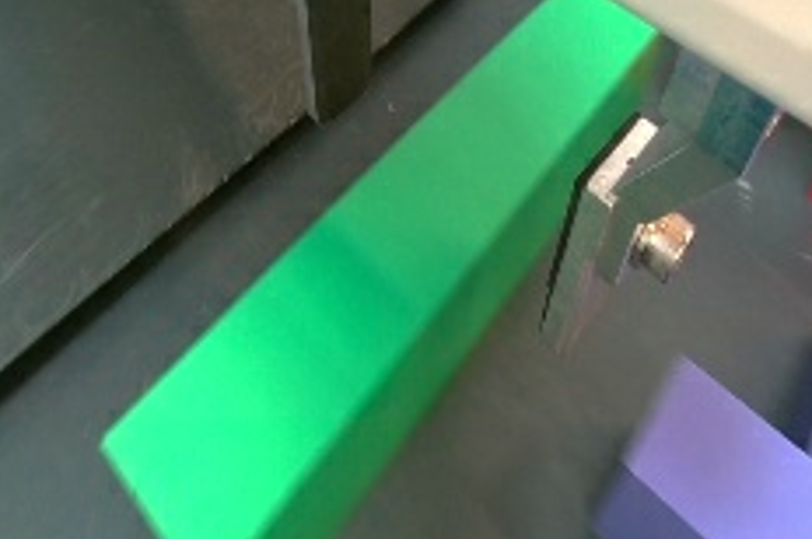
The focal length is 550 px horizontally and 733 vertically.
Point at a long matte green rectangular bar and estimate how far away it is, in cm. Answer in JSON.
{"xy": [253, 453], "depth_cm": 11.6}
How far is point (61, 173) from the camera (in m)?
0.160
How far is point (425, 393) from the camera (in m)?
0.155
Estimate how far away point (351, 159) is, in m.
0.210
